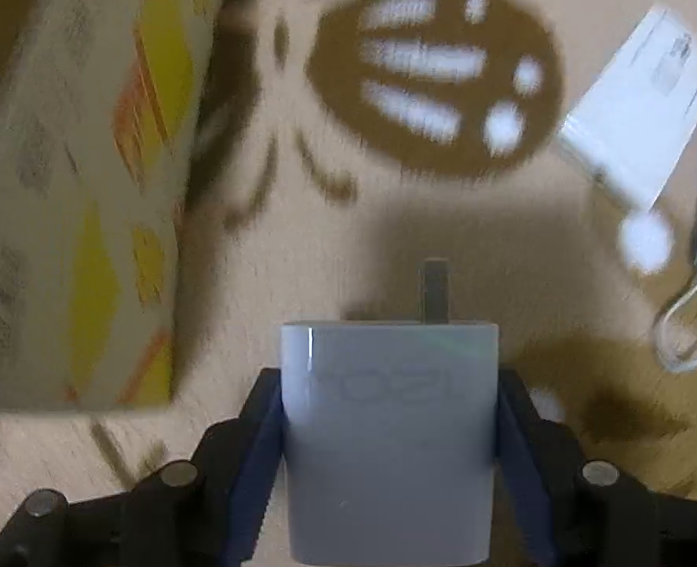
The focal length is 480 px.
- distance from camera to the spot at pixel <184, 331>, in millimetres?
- 187mm
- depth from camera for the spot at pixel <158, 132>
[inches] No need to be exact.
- 6in
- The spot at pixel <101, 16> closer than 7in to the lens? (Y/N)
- Y
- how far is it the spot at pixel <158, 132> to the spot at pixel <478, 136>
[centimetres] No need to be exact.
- 13cm
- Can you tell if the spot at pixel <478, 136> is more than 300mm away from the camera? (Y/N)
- N
